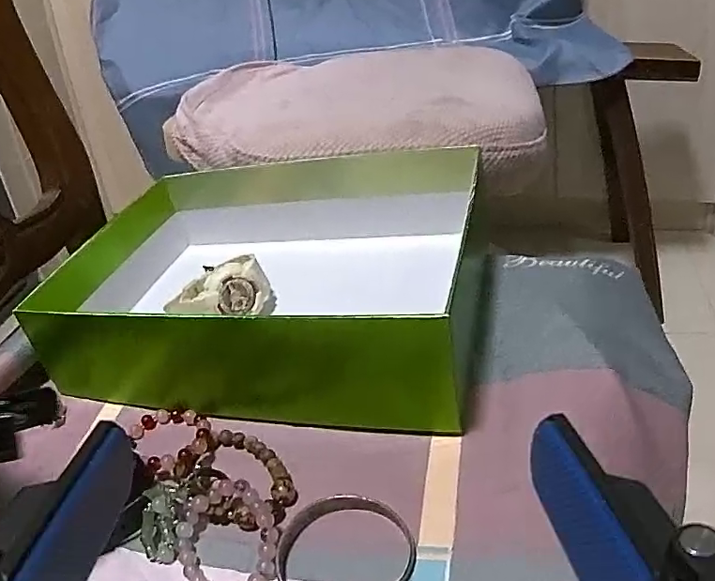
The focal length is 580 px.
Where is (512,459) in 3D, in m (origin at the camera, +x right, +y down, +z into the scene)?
(0.074, 0.080, 0.259)

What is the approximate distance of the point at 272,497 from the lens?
0.861 feet

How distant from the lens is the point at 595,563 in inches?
3.25

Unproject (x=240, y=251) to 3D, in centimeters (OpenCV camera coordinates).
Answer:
(-9.9, -3.3, 48.3)

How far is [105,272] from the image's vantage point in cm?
41.2

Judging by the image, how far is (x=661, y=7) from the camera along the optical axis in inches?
35.64

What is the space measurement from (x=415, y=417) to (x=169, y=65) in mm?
950

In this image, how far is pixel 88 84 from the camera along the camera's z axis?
4.208ft

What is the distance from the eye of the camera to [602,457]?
24.4 cm

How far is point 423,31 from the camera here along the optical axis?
97.9 centimetres

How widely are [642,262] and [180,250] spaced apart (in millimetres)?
792

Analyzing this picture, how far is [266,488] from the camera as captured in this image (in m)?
0.27

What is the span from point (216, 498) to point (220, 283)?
0.523ft

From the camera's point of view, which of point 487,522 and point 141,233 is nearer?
point 487,522

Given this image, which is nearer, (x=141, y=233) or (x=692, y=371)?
(x=141, y=233)

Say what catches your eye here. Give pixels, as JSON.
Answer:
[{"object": "silver bangle", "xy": [345, 558]}]

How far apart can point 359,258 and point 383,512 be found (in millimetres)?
226

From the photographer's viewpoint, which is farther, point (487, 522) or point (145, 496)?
point (145, 496)
